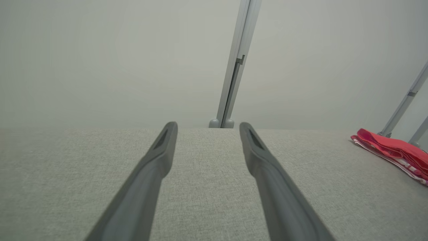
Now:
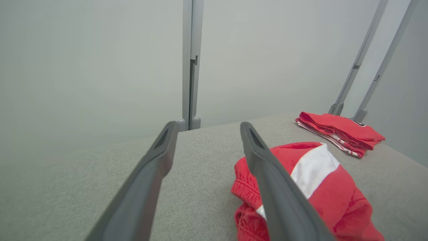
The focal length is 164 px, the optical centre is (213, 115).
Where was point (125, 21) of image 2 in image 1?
[183, 10]
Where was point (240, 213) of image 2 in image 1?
hidden
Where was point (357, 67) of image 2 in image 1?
[412, 94]
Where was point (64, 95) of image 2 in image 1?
[111, 75]
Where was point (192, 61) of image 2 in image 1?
[238, 60]
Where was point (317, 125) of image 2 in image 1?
[380, 145]
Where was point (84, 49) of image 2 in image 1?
[139, 32]
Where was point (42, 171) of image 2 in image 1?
[83, 138]
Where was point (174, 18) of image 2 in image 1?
[229, 14]
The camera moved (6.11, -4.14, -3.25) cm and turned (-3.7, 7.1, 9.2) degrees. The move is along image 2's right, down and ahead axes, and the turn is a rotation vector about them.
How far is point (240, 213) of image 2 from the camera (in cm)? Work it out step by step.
In image 1: hidden, so can't triangulate
Depth by eye: about 19.0 cm
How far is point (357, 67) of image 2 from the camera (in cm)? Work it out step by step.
In image 1: (412, 94)
Lens distortion: too large to triangulate
Depth by eye: about 100.4 cm
